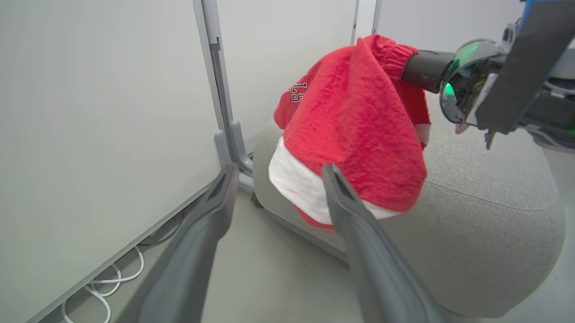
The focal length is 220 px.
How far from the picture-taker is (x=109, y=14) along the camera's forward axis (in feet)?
1.28

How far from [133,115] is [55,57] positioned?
160 millimetres

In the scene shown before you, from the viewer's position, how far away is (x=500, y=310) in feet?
1.05

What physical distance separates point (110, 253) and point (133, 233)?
0.06 metres

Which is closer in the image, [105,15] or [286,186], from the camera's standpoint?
[286,186]

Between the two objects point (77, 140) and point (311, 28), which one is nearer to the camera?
point (77, 140)

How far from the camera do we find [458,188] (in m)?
0.31

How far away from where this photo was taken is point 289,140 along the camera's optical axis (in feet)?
0.55

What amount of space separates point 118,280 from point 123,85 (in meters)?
0.48

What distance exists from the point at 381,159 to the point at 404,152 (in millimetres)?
15

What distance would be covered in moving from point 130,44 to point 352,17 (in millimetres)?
1275

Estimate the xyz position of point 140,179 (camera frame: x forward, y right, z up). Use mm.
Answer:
(528, -353, -60)

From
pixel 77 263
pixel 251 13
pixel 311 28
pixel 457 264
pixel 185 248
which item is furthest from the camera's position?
pixel 311 28

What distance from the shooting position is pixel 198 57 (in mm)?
569

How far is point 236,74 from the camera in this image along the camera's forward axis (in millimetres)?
699

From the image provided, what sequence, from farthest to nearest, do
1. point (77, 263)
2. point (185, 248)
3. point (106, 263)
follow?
point (106, 263) > point (77, 263) > point (185, 248)

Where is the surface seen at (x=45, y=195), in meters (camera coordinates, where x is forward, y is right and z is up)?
(0.381, -0.441, -0.076)

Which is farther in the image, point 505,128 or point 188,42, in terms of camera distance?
point 188,42

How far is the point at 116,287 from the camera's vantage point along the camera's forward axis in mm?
524

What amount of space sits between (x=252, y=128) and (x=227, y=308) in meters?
0.57

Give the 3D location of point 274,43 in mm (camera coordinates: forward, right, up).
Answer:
(797, -42, 407)

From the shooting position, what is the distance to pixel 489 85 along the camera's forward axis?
0.12m

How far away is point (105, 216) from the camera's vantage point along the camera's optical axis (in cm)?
48.0
